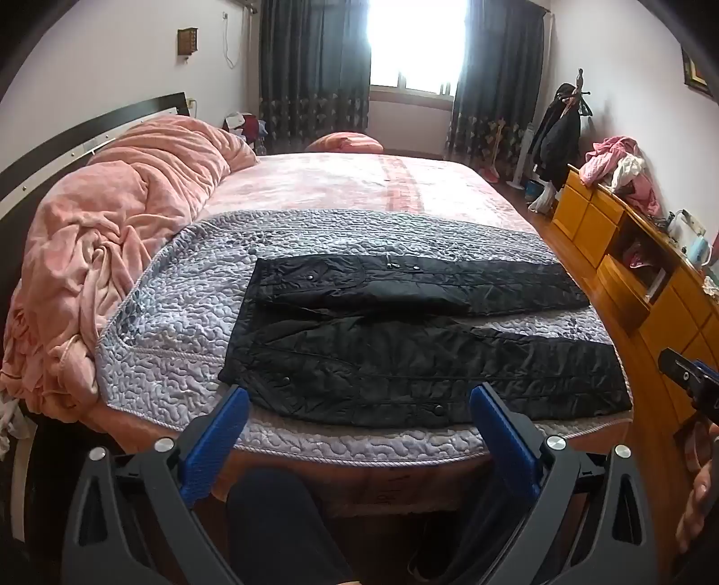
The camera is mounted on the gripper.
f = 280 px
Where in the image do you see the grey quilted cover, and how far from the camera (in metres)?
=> (180, 315), 0.536 m
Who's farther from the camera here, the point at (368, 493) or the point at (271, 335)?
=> The point at (271, 335).
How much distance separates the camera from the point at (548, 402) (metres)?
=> 0.430 m.
